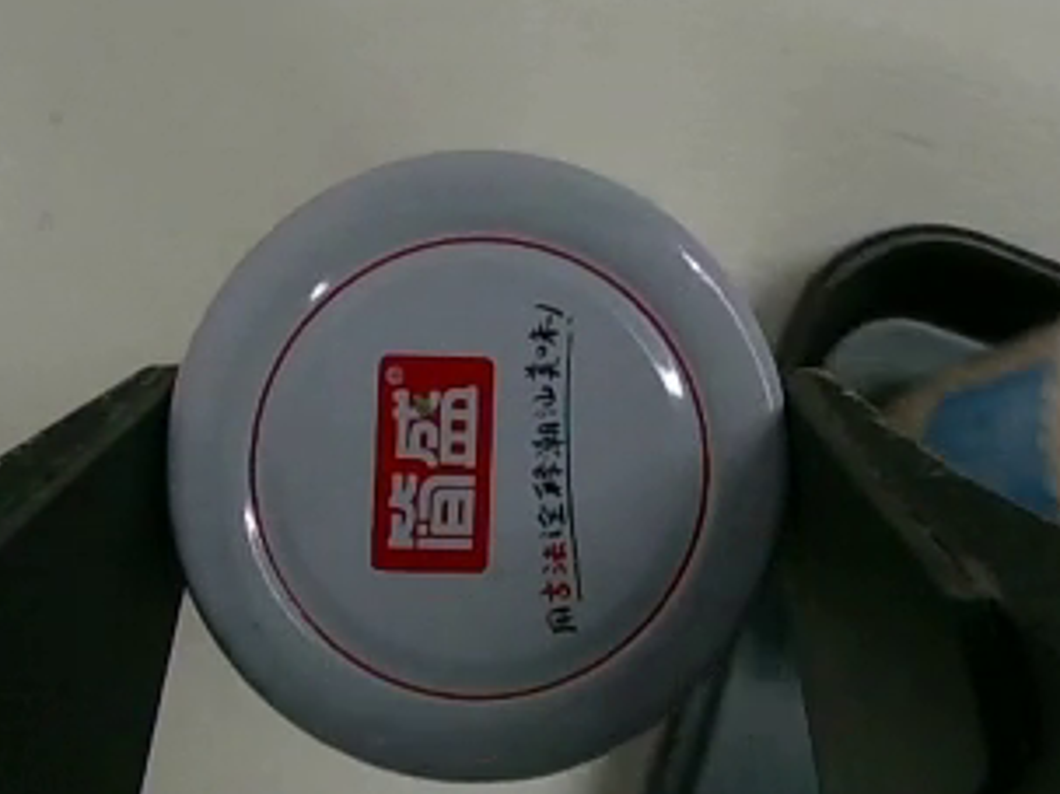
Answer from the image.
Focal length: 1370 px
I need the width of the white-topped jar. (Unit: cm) 5.9
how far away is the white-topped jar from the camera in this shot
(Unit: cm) 13.1
